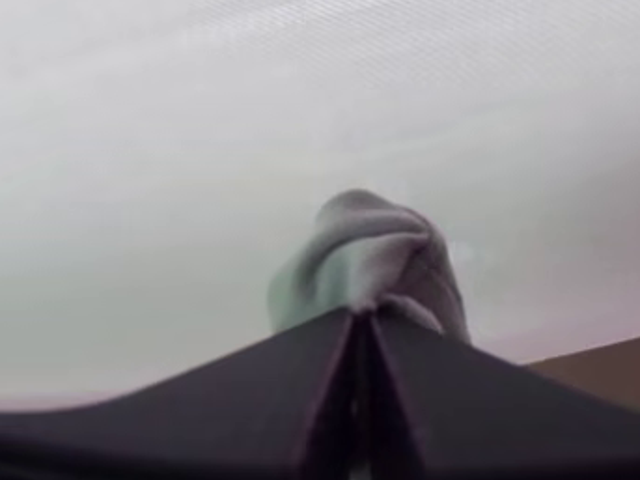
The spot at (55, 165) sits 0.307 m from the camera.
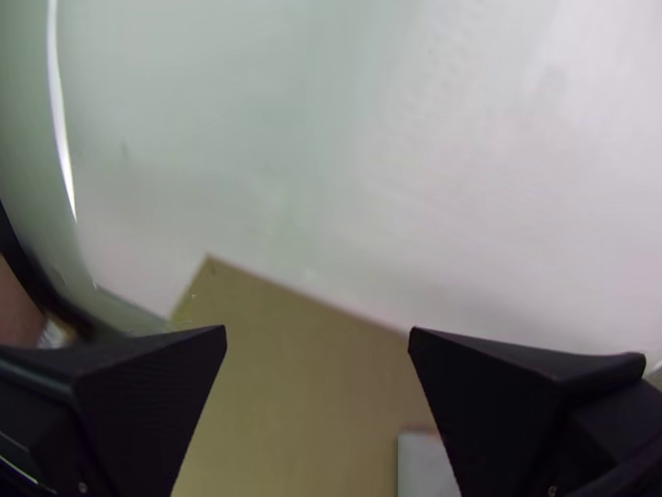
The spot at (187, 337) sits 0.077 m from the camera.
